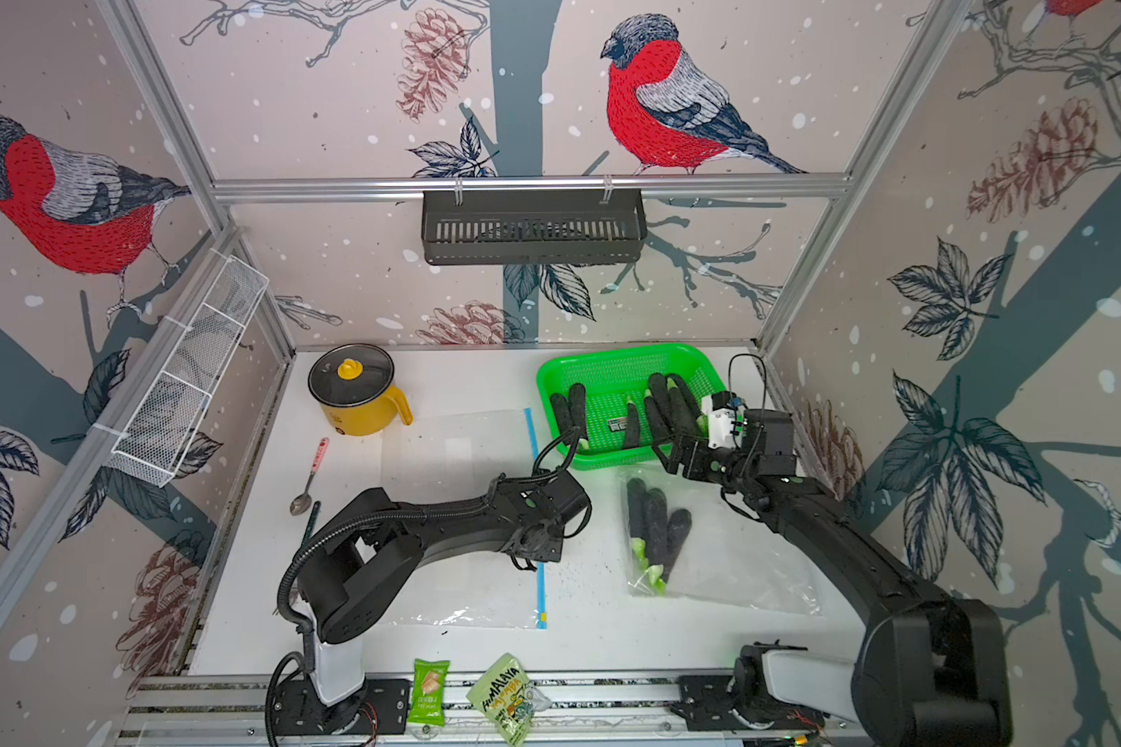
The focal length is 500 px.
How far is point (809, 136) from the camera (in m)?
0.897
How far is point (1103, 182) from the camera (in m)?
0.520
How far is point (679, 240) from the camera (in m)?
1.069
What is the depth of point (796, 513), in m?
0.589
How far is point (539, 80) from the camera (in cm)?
84.3
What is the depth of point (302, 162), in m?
0.931
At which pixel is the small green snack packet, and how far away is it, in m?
(428, 706), 0.735 m
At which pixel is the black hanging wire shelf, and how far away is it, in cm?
(496, 228), 108.3 cm
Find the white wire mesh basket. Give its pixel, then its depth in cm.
(166, 415), 82.8 cm
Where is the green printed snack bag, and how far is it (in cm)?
(503, 690), 75.1 cm
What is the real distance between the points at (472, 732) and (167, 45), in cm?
114.0
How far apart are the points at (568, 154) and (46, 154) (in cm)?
77.3
